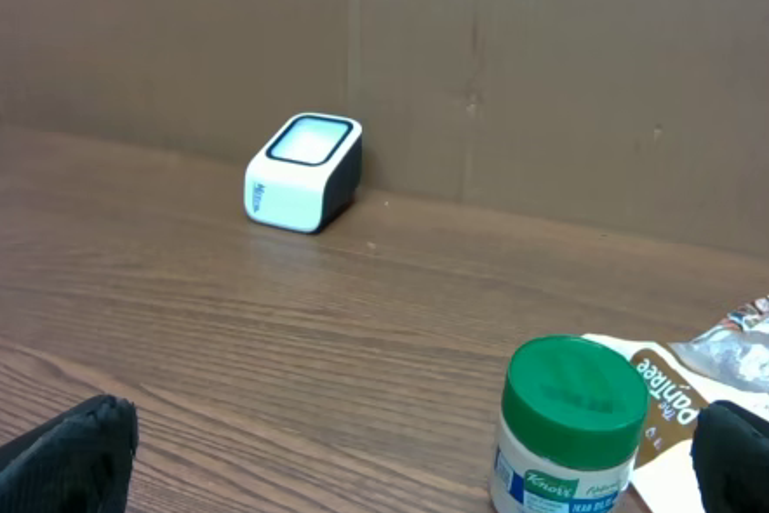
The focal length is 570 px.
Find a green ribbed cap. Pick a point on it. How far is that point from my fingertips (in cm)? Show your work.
Where the fingertips would meet: pixel (425, 427), depth ≈ 9.5 cm
Green ribbed cap: pixel (576, 390), depth ≈ 25.6 cm
Forward = object depth - fingertip depth = 25.6 - 9.5 = 16.1 cm
Right of the fingertips ≈ 6.8 cm
Down from the fingertips ≈ 4.2 cm
Total distance = √(forward² + right² + down²) = √(16.1² + 6.8² + 4.2²) = 18.0 cm
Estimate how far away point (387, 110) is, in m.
0.656
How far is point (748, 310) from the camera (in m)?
0.445
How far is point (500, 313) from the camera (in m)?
0.459
